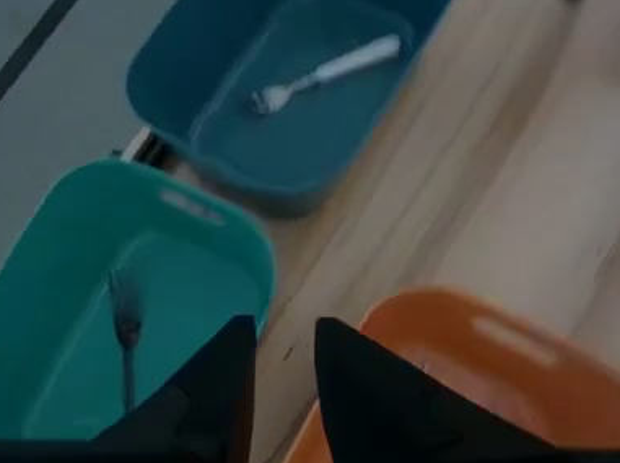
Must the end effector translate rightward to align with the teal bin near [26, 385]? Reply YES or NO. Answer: NO
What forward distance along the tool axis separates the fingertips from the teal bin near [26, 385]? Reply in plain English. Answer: Moving straight along its axis, the tool tip reaches the level of the teal bin near [26, 385] after 11 in.
